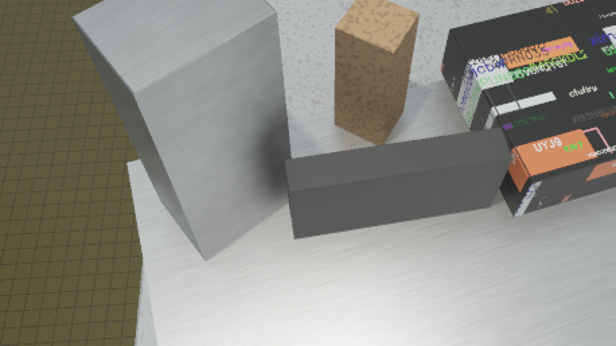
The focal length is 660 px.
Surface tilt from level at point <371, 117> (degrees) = 90
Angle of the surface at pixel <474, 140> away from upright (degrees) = 90
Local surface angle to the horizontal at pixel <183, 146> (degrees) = 90
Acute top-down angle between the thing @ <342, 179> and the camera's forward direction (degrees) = 84
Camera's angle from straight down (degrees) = 29
